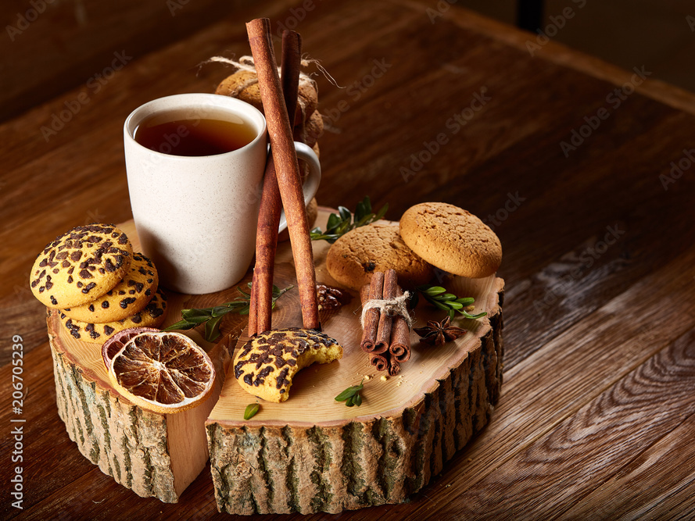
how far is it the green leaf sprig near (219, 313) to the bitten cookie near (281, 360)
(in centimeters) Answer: 6.9 cm
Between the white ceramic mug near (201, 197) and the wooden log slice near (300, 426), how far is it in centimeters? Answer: approx 14.6 cm
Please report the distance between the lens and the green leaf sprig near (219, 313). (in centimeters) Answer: Somewhere near 76.4 cm.
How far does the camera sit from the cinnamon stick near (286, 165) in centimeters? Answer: Close to 73.4 cm.
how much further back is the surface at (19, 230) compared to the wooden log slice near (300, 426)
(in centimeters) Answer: 27.8 cm, approximately.
